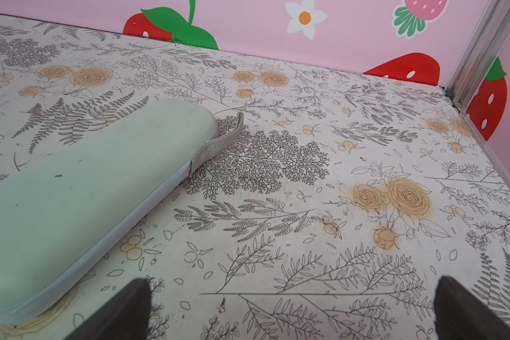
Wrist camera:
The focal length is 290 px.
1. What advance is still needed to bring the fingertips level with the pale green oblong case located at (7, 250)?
roughly 0.042 metres
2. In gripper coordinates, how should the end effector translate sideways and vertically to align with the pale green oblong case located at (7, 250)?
left 0.138 metres, down 0.026 metres
